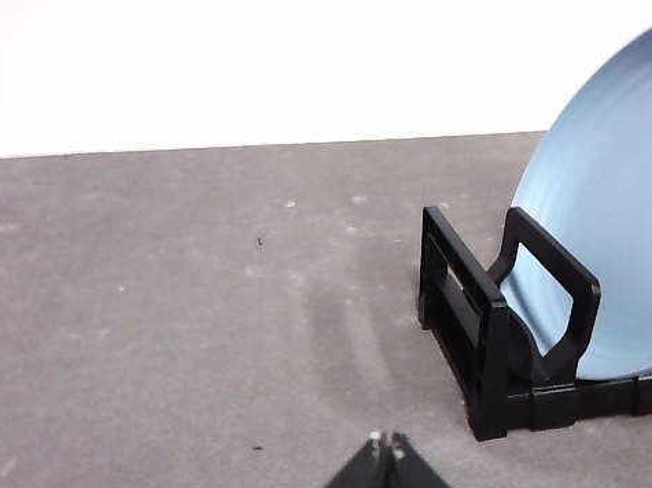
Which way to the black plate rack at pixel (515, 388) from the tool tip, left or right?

For the black plate rack at pixel (515, 388), it's right.

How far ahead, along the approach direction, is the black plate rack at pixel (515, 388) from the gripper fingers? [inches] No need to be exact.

7 inches or so.

